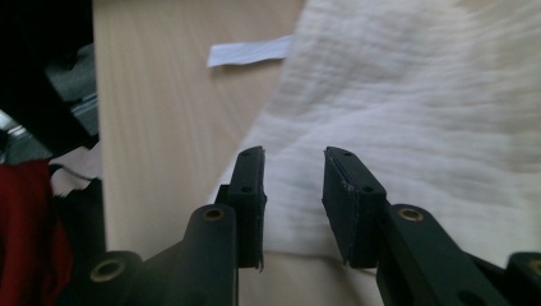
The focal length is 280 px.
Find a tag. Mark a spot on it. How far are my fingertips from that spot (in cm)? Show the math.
Where the fingertips would meet: at (291, 168), depth ≈ 11.2 cm
Tag: at (249, 51), depth ≈ 19.7 cm
Ahead = object depth - fingertip depth = 19.7 - 11.2 = 8.5 cm
Right of the fingertips ≈ -2.3 cm
Down from the fingertips ≈ -7.8 cm
Straight-line distance = sqrt(ahead^2 + right^2 + down^2) = sqrt(8.5^2 + (-2.3)^2 + (-7.8)^2) = 11.8 cm
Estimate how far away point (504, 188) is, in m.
0.119
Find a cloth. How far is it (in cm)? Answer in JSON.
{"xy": [415, 109], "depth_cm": 14.8}
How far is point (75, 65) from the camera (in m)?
1.497
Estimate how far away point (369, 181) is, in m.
0.075
